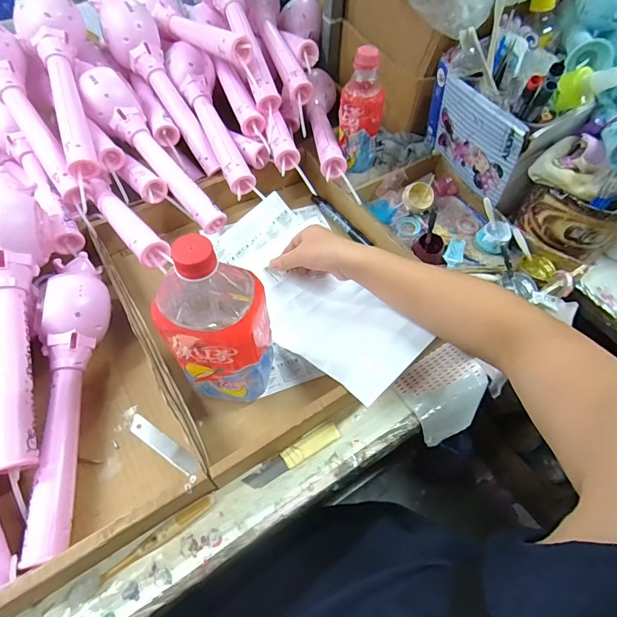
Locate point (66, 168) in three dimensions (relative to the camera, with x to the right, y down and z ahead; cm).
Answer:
(-30.4, -17.5, 48.9)

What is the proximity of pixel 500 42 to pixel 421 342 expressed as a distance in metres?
0.406

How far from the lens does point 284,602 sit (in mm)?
432

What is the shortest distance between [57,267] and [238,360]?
0.906 ft

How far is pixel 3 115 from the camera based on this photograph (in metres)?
0.527

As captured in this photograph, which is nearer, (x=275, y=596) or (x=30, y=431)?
(x=30, y=431)

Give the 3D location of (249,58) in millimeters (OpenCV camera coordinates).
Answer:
(-81, -345, 538)

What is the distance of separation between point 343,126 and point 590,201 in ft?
1.095

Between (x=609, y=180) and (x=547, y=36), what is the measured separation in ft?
0.816

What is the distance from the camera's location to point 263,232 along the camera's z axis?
571 millimetres

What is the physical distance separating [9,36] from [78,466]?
566 millimetres

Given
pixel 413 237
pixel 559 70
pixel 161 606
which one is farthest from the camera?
pixel 413 237

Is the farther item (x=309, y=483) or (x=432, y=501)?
(x=432, y=501)

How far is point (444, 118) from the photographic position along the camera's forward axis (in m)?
0.586

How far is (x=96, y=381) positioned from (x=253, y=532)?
242 millimetres

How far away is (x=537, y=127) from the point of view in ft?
1.550

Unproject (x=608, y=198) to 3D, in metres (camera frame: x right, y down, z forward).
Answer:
(0.365, -0.133, 0.474)

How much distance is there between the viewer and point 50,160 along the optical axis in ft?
1.649

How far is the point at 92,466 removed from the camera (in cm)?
40.0

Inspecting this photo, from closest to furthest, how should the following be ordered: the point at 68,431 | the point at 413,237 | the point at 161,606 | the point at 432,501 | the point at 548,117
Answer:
1. the point at 161,606
2. the point at 68,431
3. the point at 548,117
4. the point at 413,237
5. the point at 432,501

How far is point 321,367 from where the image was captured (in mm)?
428

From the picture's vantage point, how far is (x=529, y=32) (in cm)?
52.0

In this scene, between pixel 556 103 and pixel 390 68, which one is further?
pixel 390 68
